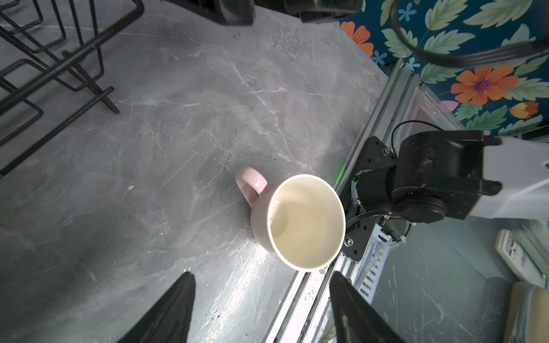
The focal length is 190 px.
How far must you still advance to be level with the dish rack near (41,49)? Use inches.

7.1 inches

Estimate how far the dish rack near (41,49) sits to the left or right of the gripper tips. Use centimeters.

left 24.3 centimeters

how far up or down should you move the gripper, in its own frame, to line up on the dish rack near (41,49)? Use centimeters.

up 10.7 centimeters

